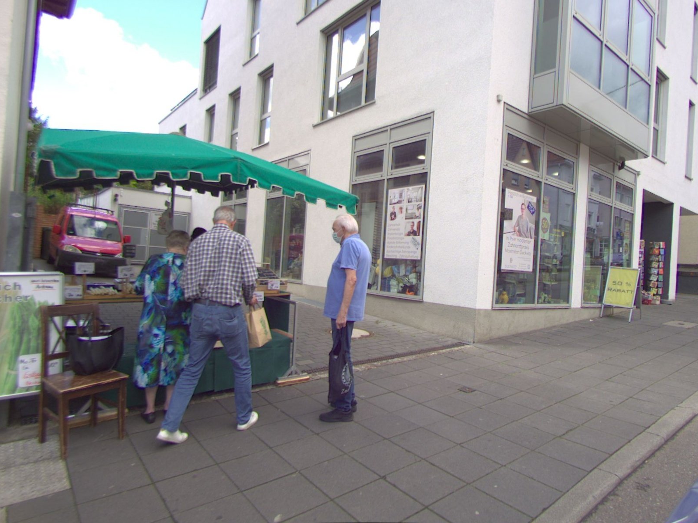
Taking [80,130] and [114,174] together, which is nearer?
[114,174]

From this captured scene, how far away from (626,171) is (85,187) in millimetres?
11272

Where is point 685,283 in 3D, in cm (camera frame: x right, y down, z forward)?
(1271, 82, 1574)

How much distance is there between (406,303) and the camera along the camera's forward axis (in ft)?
26.9

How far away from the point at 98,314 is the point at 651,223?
589 inches

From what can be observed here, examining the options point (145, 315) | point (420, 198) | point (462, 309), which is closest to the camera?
point (145, 315)

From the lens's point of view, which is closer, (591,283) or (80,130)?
(80,130)

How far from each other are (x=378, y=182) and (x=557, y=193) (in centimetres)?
3909

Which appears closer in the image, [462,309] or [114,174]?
[114,174]

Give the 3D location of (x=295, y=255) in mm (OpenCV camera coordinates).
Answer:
(-1560, -180, 12856)

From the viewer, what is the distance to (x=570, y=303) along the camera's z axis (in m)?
8.64

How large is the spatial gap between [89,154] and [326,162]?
788 centimetres

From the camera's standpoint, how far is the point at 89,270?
3.96 m

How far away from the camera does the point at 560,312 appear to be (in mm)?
8441

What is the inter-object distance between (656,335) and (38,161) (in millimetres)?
8945

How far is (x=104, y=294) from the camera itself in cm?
404

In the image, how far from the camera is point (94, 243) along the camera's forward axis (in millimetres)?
11573

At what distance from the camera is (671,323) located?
862 centimetres

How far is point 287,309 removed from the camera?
5204 millimetres

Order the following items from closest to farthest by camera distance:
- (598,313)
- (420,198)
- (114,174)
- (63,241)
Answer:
(114,174) → (420,198) → (598,313) → (63,241)

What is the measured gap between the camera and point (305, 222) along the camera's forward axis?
437 inches

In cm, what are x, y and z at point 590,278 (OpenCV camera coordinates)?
(576, 39, 1005)

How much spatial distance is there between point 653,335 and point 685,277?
36.3 feet
